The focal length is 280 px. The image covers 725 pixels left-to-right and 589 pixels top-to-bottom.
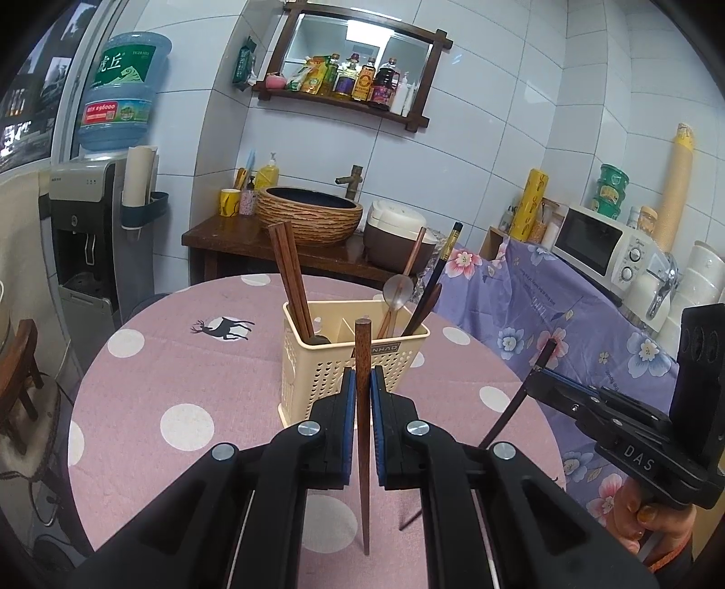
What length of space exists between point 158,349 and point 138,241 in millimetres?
619

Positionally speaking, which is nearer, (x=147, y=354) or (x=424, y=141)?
(x=147, y=354)

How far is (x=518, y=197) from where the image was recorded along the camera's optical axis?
4.103 ft

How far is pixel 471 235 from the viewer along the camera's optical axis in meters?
1.346

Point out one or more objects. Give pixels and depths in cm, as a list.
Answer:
- utensil basket [317,363]: 23.6 cm
- tablecloth [181,363]: 33.7 cm
- brown chopstick [363,363]: 11.6 cm

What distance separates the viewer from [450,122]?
3.439 feet

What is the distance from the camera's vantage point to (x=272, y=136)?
1.012m

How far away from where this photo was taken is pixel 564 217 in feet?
3.044

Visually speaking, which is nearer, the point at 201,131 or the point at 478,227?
the point at 201,131

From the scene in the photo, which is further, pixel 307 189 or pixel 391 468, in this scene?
pixel 307 189

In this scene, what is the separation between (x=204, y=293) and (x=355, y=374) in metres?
0.504

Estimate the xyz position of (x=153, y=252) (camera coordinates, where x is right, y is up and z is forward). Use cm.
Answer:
(-78.1, 19.2, 80.7)

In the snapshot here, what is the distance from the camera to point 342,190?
1180 mm

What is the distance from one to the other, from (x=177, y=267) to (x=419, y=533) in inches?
41.28

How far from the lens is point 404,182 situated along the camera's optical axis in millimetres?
1185

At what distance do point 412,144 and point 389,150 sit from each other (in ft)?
0.374

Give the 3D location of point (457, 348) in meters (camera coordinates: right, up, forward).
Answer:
(0.206, -0.096, 0.578)

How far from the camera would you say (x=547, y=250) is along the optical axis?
3.212 feet
